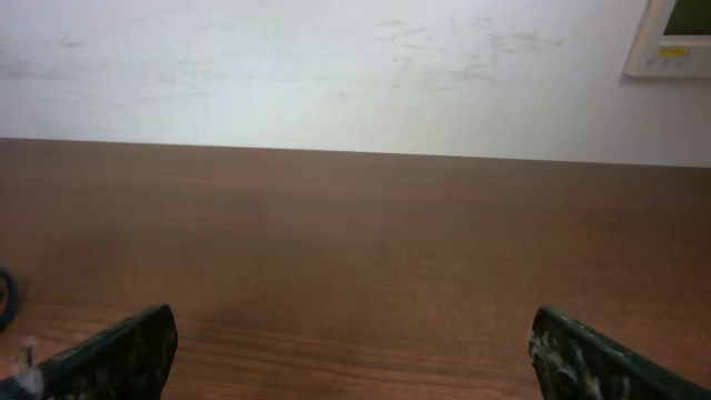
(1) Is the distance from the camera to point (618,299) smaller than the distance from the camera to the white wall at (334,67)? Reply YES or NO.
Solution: YES
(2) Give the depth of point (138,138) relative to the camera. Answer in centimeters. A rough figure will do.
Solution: 67 cm
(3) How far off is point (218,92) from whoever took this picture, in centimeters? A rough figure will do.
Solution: 61 cm
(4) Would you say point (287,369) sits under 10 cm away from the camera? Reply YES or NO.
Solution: NO
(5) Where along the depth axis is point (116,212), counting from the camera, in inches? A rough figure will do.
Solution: 18 in
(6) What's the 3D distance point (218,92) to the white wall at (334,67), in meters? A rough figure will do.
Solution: 0.20 m
